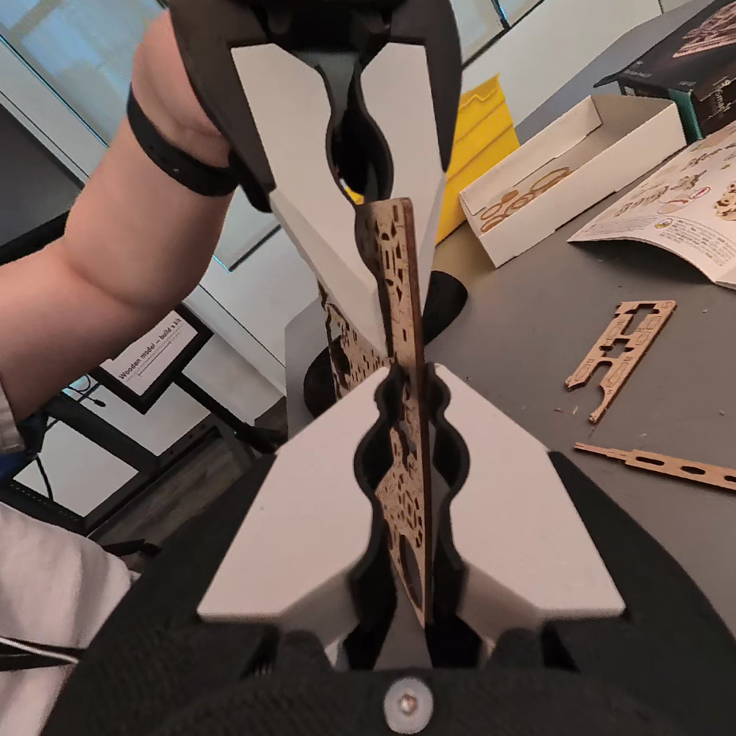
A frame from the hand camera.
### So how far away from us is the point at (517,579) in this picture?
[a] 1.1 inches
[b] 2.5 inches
[b] 2.5 inches

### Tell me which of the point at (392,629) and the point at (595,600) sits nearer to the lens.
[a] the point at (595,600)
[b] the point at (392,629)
[a] the point at (595,600)

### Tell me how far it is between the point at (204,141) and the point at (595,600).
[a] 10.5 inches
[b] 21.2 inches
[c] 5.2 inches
[a] 10.5 inches

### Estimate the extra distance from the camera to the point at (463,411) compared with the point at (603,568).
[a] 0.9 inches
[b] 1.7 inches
[b] 1.7 inches

